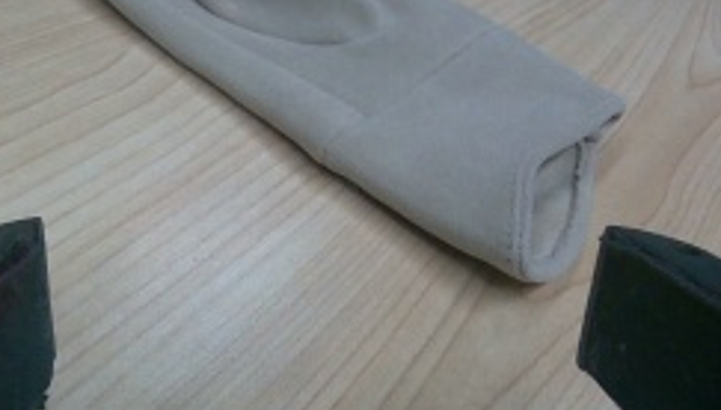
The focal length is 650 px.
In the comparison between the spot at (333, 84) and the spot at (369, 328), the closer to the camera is the spot at (369, 328).
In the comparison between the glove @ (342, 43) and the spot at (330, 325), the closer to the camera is the spot at (330, 325).
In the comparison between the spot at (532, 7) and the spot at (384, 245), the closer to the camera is the spot at (384, 245).
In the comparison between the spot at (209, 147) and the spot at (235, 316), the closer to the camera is the spot at (235, 316).
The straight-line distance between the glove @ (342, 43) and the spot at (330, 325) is 10.7 cm.
